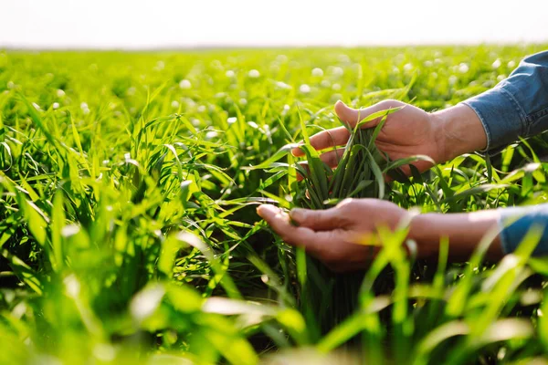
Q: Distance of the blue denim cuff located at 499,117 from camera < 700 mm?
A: no
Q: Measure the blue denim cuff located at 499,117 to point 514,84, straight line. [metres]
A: My estimate is 0.061 m.
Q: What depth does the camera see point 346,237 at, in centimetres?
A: It's roughly 73.5 cm from the lens.
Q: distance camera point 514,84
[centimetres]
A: I'd estimate 98.6 cm.
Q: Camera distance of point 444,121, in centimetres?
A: It's roughly 94.8 cm from the lens.
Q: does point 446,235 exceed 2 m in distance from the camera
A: no
